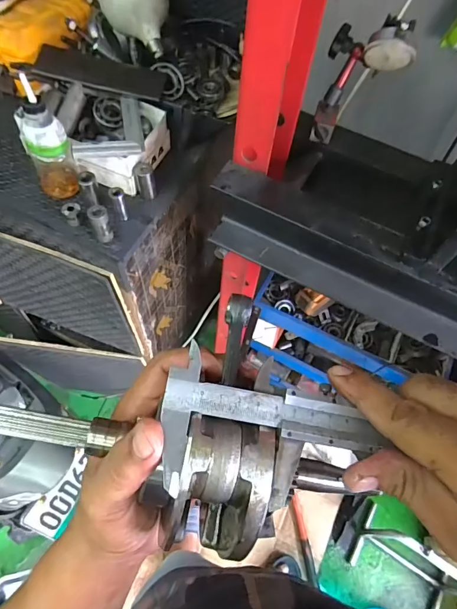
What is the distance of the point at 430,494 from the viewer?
188 mm

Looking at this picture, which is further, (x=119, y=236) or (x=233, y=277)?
(x=233, y=277)

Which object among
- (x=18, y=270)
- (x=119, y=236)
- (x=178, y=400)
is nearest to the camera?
(x=178, y=400)

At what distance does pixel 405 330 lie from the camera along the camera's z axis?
551 millimetres

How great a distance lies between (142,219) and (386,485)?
0.540 meters

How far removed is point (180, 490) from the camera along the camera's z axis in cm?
18.5

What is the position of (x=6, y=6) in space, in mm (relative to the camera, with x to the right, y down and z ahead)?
(-380, -511, 669)

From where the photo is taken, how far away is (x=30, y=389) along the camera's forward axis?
0.887 m

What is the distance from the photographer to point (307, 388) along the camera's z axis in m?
1.351

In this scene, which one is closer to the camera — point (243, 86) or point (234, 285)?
point (243, 86)

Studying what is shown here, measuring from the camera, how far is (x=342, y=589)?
117.5cm

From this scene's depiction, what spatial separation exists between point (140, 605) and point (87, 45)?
2.920ft

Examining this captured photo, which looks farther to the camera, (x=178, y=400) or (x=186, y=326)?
(x=186, y=326)

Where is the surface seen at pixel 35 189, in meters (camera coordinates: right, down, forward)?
(-0.324, -0.193, 0.656)

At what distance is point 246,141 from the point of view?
1.605 feet

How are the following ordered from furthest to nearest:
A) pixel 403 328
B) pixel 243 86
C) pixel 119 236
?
1. pixel 119 236
2. pixel 403 328
3. pixel 243 86

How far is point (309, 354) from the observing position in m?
1.190

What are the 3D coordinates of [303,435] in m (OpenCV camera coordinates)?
(0.039, 0.068, 0.201)

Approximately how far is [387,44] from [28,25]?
60.2 cm

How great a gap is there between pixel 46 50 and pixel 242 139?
0.448 m

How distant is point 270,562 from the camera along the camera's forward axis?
1.209 metres

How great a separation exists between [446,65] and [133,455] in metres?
0.803

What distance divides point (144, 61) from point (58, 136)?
0.281 metres
